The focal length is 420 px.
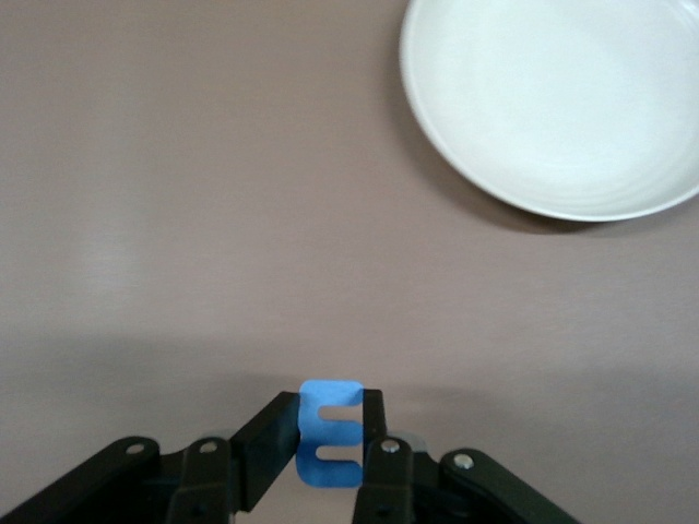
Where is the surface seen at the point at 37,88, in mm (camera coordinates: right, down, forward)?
(-205, -116, 274)

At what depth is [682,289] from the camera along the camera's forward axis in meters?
0.239

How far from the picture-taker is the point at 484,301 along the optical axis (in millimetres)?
242

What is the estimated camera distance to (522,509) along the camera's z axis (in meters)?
0.092

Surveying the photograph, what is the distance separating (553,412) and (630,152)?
16.0 centimetres

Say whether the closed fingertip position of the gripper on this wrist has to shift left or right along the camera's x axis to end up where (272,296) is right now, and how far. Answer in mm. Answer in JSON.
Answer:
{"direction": "left", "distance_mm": 36}

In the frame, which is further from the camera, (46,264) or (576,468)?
(46,264)

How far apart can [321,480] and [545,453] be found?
0.477 feet

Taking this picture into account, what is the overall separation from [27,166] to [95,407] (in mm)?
157

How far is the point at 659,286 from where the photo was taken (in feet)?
0.787

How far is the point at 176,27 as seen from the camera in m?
0.278

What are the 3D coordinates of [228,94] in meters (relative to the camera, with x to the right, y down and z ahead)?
(-0.079, -0.110, 0.268)

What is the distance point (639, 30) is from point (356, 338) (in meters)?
0.262

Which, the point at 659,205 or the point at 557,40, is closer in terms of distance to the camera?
the point at 659,205

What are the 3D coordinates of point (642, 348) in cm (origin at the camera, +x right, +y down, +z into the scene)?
(16.2, 4.6, 23.4)

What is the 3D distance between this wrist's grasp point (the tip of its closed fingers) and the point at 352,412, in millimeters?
18

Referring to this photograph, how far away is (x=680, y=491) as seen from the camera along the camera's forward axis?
221mm

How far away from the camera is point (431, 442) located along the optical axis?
0.230 meters

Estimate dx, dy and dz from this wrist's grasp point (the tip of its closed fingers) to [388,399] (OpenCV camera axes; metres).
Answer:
(0.030, 0.011, 0.070)

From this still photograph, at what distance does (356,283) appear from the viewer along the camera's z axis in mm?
246

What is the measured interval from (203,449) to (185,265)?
160 mm

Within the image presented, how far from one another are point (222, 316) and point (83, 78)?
7.25 inches

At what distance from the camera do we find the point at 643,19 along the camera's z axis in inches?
10.48

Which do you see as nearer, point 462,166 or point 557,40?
point 462,166

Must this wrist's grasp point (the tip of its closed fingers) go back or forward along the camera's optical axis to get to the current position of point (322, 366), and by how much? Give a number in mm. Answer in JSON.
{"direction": "forward", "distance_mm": 74}
